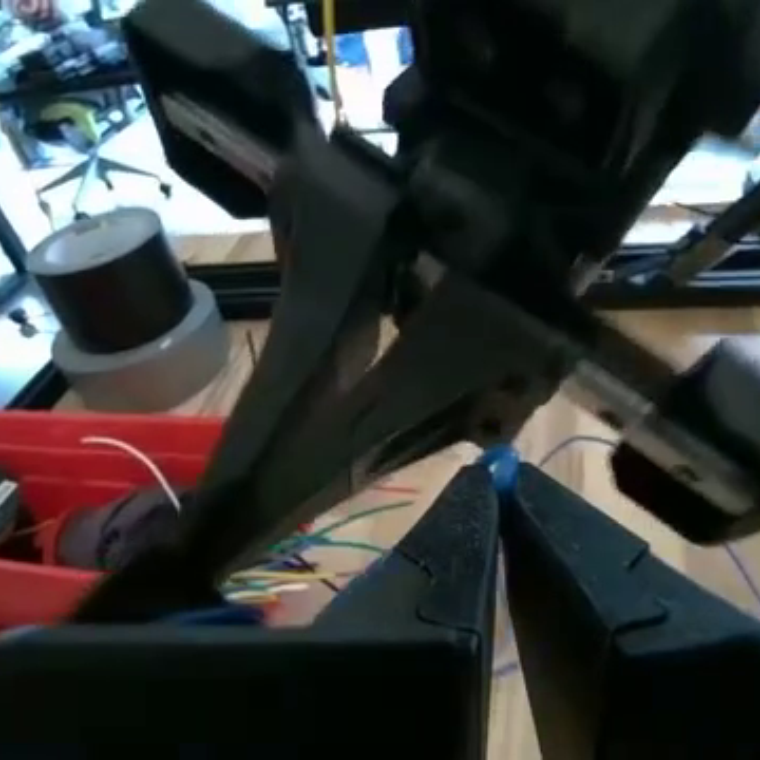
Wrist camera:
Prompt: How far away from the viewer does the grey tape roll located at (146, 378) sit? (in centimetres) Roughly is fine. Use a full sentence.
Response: The grey tape roll located at (146, 378) has a depth from the camera of 53 centimetres.

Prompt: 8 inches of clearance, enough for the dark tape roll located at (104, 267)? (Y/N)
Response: Y

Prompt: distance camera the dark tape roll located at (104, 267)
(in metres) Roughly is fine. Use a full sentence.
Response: From the viewpoint of this photo, the dark tape roll located at (104, 267) is 0.49 metres away.

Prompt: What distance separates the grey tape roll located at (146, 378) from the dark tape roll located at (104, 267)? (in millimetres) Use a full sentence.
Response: The actual distance between the grey tape roll located at (146, 378) and the dark tape roll located at (104, 267) is close to 90 millimetres.

